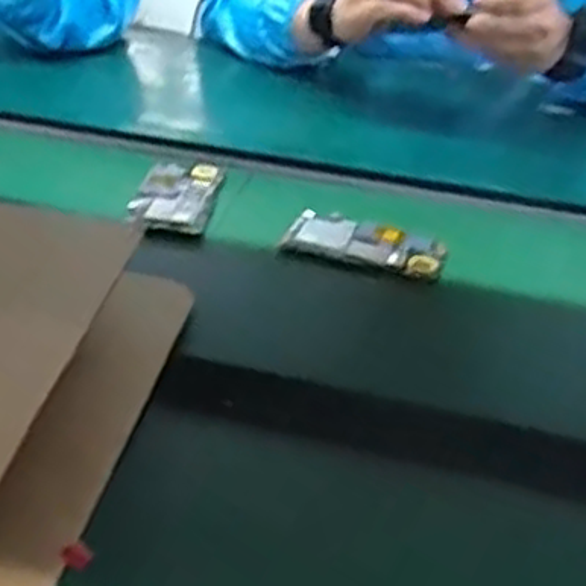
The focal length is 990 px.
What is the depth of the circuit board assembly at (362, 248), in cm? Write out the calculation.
Opposite edges: (289, 228), (445, 261)
Physical span ≈ 12.9 cm
Apparent span = √((445 - 289)² + (261 - 228)²) = 159 px
Depth = focal length × physical span / apparent span = 990 × 12.9 / 159 = 80.3 cm
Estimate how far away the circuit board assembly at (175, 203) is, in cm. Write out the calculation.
Opposite edges: (127, 204), (215, 203)
Physical span ≈ 7.7 cm
Apparent span = √((215 - 127)² + (204 - 203)²) = 88 px
Depth = focal length × physical span / apparent span = 990 × 7.7 / 88 = 86.6 cm
